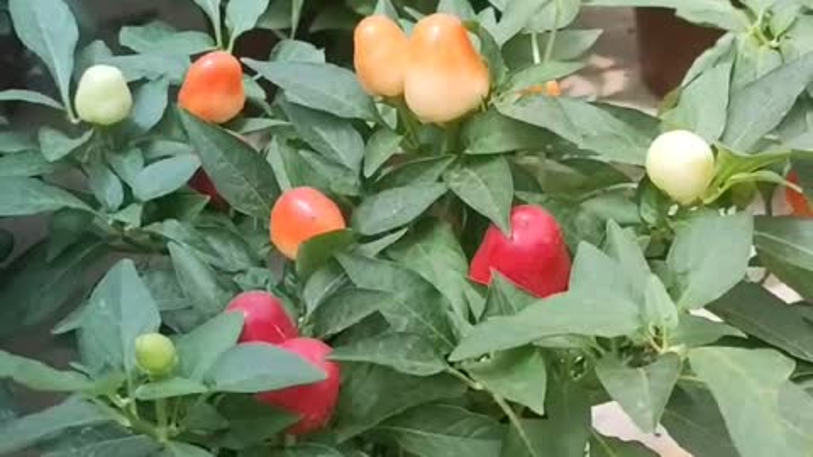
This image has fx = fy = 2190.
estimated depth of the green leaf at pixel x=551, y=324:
47.0 centimeters.
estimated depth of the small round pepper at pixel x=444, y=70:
52.4 centimeters.
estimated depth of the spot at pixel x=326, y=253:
52.8 centimeters.
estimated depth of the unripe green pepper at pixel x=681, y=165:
51.6 centimeters.
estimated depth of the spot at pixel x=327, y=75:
56.1 centimeters.
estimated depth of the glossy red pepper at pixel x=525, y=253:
52.1 centimeters.
